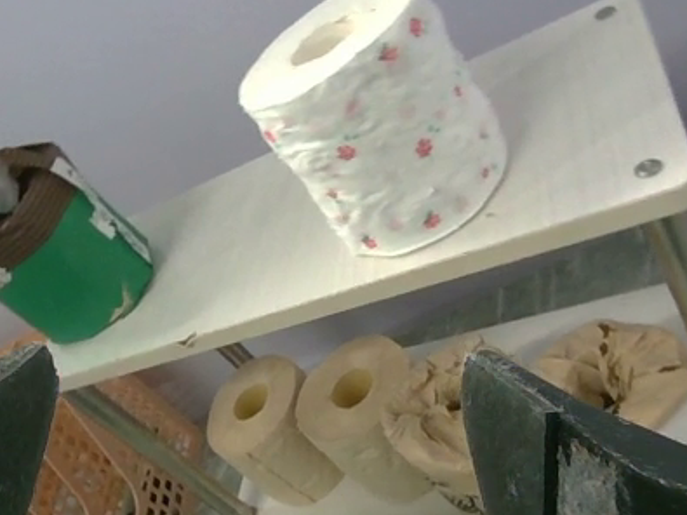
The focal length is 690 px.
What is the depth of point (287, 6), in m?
0.620
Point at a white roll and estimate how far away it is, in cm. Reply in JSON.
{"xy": [362, 94], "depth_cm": 32.3}
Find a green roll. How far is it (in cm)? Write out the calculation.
Pixel: (60, 260)
Opposite edges: (6, 307), (93, 192)
Span in the image = √((93 - 6)² + (307 - 192)²) = 144 px
True span ≈ 10.9 cm
Depth = focal length · true span / span in the image = 690 · 10.9 / 144 = 52.2 cm
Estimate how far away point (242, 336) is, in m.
0.448
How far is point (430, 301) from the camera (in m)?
0.846
